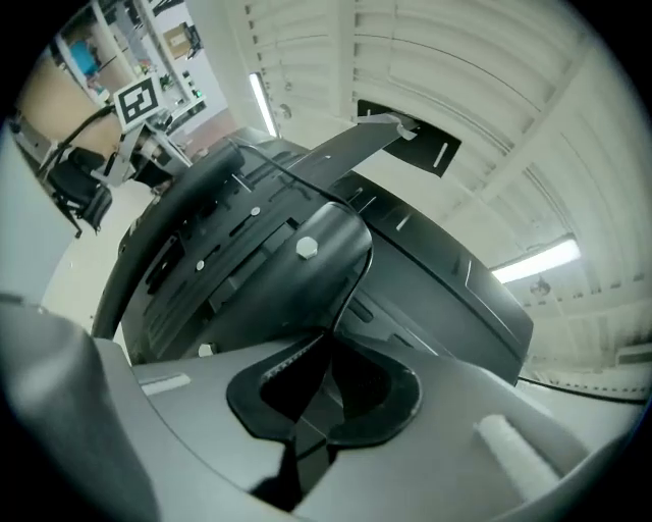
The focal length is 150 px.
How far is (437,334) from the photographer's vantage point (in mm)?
179

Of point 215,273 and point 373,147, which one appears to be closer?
point 215,273

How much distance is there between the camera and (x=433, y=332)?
18.0 centimetres

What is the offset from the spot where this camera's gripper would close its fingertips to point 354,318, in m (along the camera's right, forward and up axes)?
(0.028, 0.014, 0.003)

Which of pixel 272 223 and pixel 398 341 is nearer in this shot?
pixel 398 341

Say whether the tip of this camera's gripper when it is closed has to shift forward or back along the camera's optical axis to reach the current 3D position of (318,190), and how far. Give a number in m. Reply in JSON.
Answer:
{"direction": "forward", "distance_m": 0.059}

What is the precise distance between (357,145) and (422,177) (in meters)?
1.574

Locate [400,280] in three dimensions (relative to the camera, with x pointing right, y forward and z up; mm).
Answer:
(108, 215, -35)

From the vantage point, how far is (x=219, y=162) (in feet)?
0.527

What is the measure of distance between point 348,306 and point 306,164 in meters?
0.179

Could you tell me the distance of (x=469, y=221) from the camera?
3.678 ft

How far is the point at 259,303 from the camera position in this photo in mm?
85

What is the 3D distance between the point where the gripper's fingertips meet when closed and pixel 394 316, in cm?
6.6

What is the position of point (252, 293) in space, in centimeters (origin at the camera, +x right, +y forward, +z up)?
(-4.7, 8.8, -2.2)

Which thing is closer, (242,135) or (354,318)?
(354,318)

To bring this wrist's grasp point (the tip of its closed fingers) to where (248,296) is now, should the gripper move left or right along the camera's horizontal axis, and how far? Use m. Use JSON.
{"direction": "left", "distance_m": 0.043}

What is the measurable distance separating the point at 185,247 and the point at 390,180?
1.961m

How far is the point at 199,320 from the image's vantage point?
5.02 inches

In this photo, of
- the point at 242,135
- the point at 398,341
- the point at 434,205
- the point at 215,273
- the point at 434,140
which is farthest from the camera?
the point at 434,205

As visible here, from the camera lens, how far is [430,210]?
5.011ft

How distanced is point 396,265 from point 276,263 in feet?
0.627

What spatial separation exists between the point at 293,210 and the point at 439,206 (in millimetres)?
1810

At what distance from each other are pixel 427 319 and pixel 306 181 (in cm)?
24.6

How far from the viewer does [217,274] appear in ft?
0.460

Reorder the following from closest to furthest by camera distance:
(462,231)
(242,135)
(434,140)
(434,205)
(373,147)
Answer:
(373,147)
(434,140)
(242,135)
(462,231)
(434,205)

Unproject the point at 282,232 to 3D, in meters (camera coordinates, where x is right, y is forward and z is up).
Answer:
(-0.047, 0.154, 0.026)

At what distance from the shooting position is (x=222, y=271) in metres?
0.141
